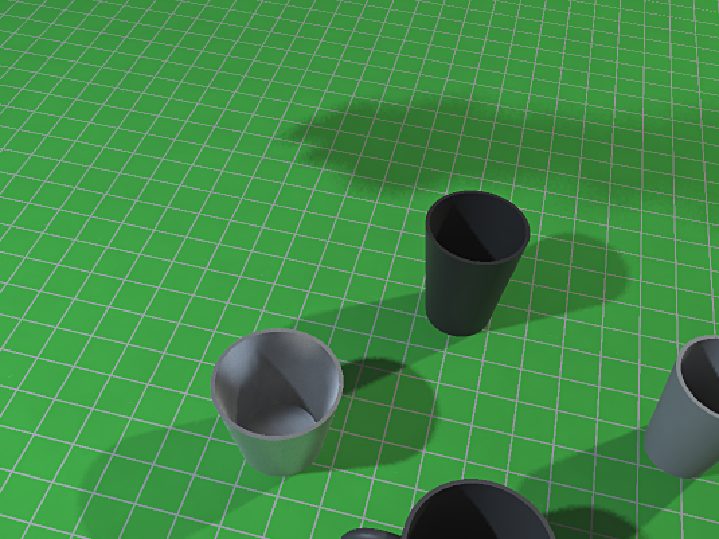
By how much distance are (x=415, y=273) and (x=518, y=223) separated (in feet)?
0.398

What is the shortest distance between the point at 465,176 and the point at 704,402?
12.61 inches

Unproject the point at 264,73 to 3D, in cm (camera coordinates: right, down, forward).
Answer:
(-10.8, -22.2, 87.3)

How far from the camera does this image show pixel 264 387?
565 mm

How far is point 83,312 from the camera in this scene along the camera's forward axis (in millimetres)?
636

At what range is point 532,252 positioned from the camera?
707 millimetres

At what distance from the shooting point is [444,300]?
603mm

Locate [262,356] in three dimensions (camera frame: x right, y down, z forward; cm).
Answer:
(-7.0, 6.3, 54.6)

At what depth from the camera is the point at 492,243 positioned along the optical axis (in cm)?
62.6

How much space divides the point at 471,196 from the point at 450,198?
0.017 metres

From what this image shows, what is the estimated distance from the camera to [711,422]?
48.9cm

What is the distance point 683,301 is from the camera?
0.675 meters

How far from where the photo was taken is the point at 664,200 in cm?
76.2

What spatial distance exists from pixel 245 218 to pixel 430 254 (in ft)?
0.709

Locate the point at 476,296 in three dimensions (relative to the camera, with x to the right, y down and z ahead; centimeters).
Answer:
(9.0, 2.1, 58.6)

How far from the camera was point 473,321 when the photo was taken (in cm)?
61.9
